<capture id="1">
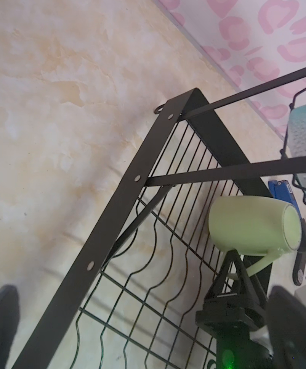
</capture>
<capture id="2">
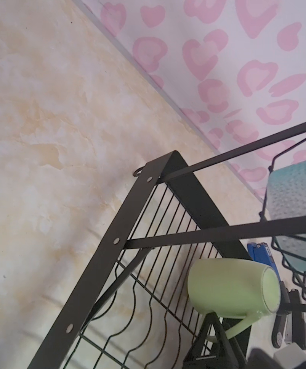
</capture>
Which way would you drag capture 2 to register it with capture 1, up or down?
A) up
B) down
A

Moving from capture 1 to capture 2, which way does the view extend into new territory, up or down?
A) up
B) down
A

